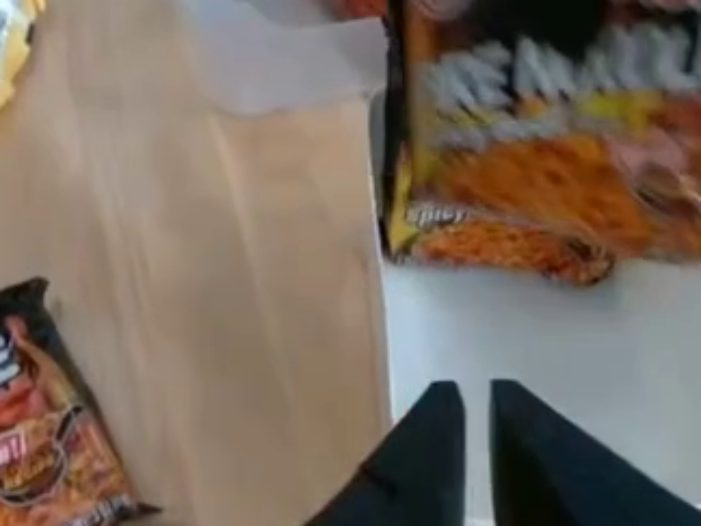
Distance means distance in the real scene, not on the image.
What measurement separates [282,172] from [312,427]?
145mm

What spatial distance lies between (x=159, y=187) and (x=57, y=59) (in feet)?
0.367

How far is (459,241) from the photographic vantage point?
335mm

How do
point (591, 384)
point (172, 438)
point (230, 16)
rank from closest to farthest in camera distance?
point (172, 438) → point (591, 384) → point (230, 16)

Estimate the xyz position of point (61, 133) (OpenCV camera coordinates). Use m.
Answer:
(-0.151, -0.068, 0.388)

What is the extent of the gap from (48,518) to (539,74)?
0.221 meters

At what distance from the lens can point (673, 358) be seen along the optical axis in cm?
30.4

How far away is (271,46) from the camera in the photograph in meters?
0.376

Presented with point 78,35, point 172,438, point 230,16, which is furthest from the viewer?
point 78,35

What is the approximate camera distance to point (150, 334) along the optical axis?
0.326 meters

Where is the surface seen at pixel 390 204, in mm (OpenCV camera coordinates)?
(19, -26, 324)

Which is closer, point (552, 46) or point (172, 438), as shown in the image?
point (552, 46)

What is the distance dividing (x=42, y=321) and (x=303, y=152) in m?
0.163

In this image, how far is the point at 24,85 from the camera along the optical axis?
40.4cm

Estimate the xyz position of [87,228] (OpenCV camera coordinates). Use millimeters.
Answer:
(-127, -16, 356)

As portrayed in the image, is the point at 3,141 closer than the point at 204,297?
No

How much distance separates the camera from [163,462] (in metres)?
0.294

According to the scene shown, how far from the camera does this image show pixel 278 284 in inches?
13.62

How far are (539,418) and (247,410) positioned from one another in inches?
9.31

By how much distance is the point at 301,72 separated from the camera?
0.393 m

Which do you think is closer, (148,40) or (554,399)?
(554,399)

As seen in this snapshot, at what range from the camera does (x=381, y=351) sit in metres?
0.329

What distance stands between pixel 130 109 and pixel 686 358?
31.4 centimetres
